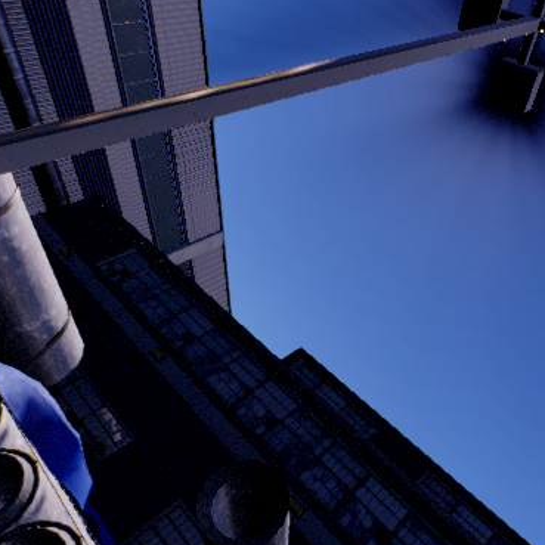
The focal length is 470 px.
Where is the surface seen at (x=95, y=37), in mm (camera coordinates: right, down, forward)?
(-6755, -9136, 20358)

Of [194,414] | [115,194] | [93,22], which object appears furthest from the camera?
[115,194]

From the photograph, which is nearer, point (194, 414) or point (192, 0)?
point (194, 414)

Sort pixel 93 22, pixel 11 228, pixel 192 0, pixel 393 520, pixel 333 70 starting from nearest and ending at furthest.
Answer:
1. pixel 333 70
2. pixel 11 228
3. pixel 393 520
4. pixel 93 22
5. pixel 192 0

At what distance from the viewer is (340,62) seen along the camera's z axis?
15.5 feet

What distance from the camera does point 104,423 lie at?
41.1 ft

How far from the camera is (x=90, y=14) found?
19857mm

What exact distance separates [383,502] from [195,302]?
8440mm

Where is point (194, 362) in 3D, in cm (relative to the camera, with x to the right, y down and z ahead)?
(-218, 265, 1398)

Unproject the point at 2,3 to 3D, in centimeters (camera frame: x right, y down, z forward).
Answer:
(-843, -849, 1703)

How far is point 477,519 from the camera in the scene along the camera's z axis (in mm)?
12956

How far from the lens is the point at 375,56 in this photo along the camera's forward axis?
194 inches

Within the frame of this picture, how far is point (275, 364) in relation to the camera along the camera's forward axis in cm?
1358

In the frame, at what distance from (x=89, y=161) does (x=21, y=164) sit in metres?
20.8

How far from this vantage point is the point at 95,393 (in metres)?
13.3

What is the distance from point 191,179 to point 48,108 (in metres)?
7.64

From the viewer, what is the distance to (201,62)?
23602mm

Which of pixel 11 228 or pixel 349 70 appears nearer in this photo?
pixel 349 70

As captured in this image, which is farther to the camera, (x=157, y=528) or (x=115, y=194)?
(x=115, y=194)

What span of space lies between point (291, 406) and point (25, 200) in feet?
51.2

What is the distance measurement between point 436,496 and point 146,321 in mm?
10391

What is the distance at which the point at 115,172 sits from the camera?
23726 millimetres

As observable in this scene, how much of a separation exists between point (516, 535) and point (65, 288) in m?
15.7
